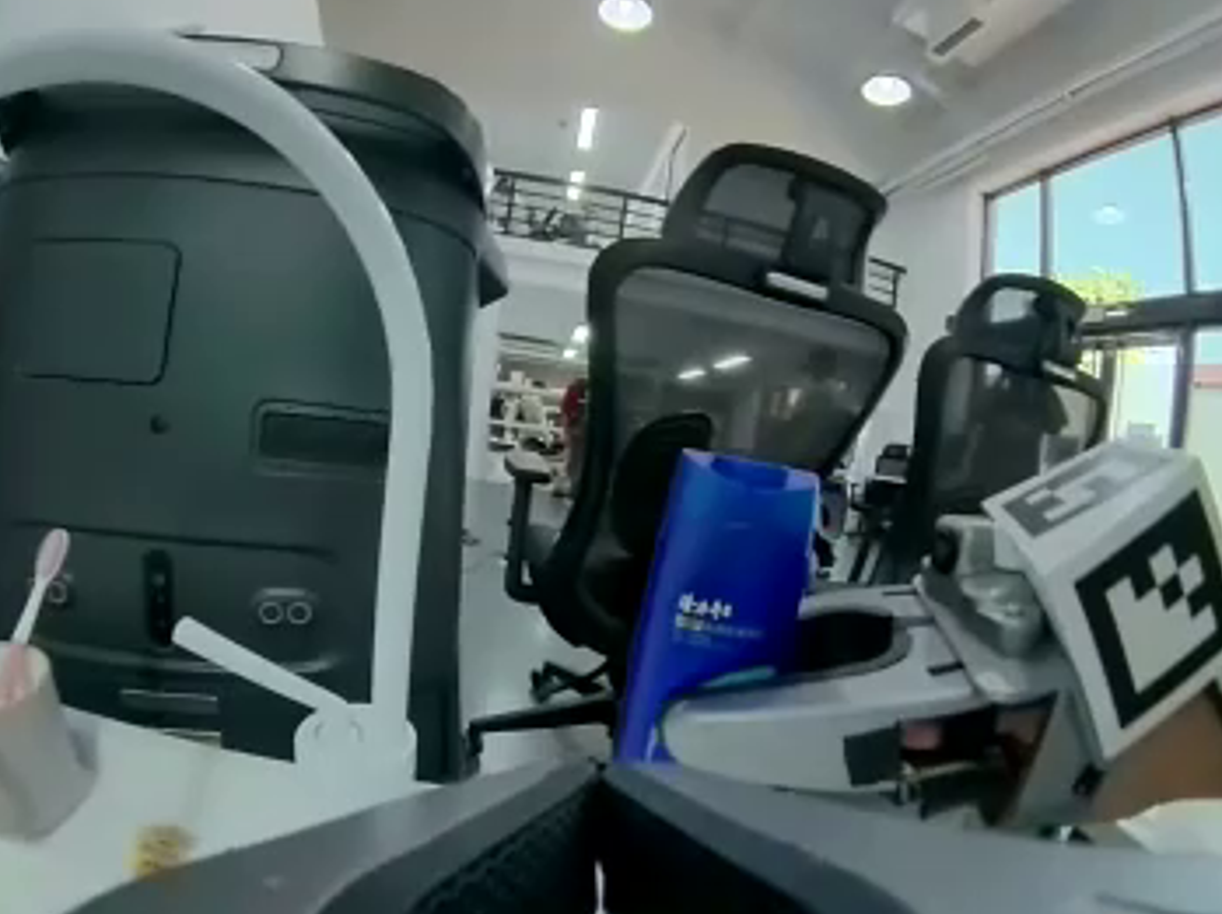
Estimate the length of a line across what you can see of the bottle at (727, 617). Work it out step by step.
True size ≈ 5.3 cm
Edge pixels: (643, 601), (794, 631)
Size in pixels = √((794 − 643)² + (631 − 601)²) = 154 px
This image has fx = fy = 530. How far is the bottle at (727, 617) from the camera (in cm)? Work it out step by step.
Depth = focal length × true size / size in pixels = 530 × 5.3 / 154 = 18.2 cm
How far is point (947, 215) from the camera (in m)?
4.673
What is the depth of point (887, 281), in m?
5.432
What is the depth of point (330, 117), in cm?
39.1
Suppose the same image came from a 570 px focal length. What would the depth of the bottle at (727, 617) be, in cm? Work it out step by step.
Depth = focal length × true size / size in pixels = 570 × 5.3 / 154 = 19.6 cm
